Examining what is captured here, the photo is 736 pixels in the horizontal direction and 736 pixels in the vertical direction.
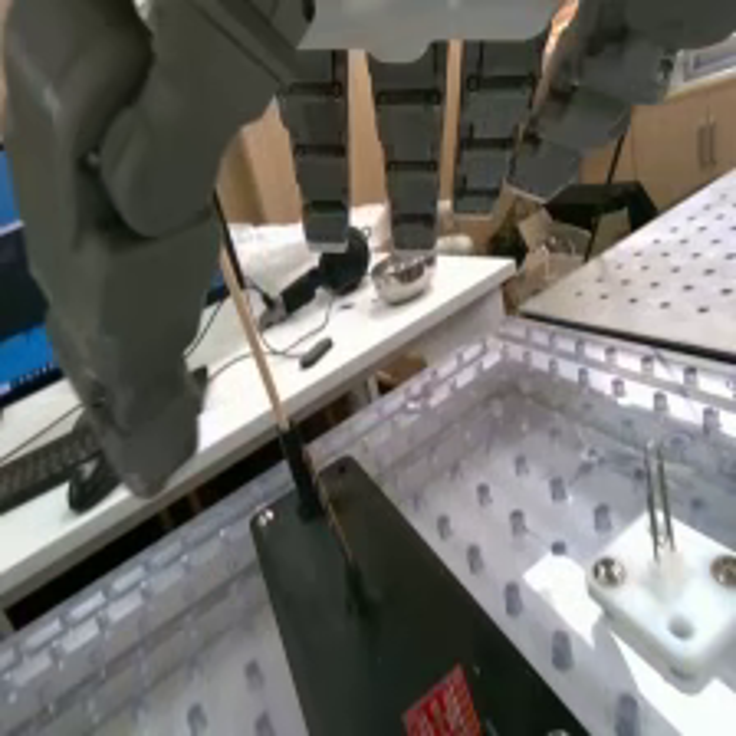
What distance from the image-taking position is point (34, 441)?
2.886ft

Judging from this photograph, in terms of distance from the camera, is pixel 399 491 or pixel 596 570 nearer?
pixel 596 570

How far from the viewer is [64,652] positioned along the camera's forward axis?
0.25 metres

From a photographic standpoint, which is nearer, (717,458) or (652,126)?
(717,458)

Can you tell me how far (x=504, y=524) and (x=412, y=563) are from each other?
0.05 metres

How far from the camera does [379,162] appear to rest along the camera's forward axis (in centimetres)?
255.9

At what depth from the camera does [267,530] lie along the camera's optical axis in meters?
0.25

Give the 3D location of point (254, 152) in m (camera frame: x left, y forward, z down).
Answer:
(0.602, 2.282, -0.819)

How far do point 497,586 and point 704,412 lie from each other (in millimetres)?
125

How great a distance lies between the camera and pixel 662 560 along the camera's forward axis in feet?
0.48

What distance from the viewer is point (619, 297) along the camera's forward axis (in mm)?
342

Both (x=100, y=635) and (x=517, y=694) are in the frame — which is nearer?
(x=517, y=694)

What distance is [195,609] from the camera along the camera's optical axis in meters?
0.23

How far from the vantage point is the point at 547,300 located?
384 millimetres

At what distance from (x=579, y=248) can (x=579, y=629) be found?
8.012ft

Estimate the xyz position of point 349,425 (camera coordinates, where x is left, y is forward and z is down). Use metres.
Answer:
(0.017, 0.329, 0.032)

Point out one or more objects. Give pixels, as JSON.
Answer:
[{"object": "slender rod", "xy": [254, 326]}]

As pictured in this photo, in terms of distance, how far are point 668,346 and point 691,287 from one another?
70 mm
